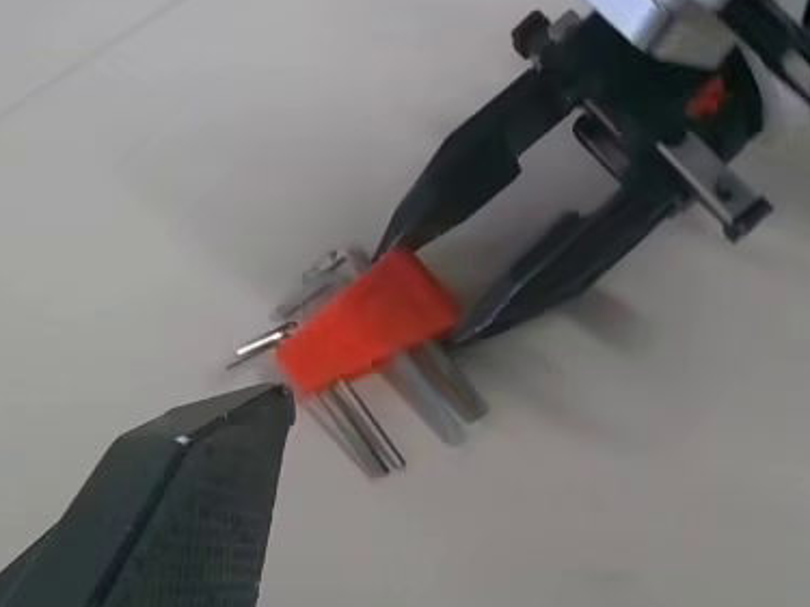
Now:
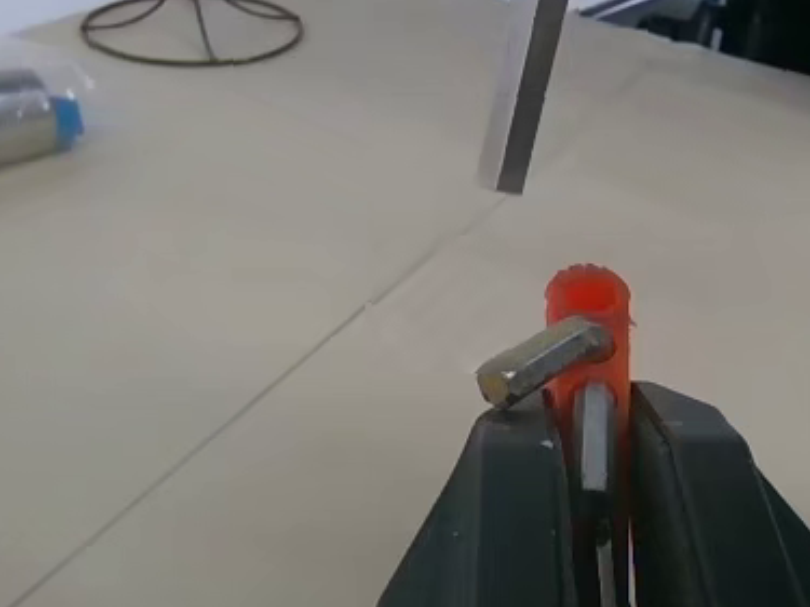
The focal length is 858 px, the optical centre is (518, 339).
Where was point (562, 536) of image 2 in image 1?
on the gripper
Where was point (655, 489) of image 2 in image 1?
on the gripper
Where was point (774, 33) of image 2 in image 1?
out of view
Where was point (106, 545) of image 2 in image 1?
[150, 55]
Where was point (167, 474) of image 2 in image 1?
[204, 6]
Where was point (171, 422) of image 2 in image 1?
out of view
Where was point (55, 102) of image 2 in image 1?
out of view
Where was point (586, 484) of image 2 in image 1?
on the gripper
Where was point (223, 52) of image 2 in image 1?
out of view
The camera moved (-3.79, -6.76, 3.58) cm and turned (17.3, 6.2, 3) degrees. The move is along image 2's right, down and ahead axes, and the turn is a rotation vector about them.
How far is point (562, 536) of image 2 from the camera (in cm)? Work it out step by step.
Match in image 1: it moves with the camera, so can't triangulate
Estimated depth ≈ 6.7 cm
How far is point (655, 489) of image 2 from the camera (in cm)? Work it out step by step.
Match in image 1: it moves with the camera, so can't triangulate
Estimated depth ≈ 7.6 cm
